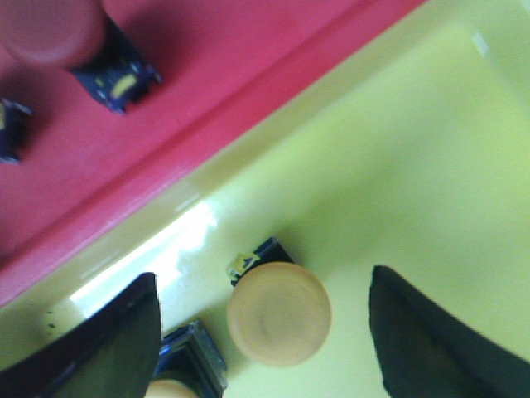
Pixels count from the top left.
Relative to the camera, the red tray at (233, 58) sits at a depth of twenty-two centimetres.
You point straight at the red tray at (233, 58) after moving two centimetres left and six centimetres up.
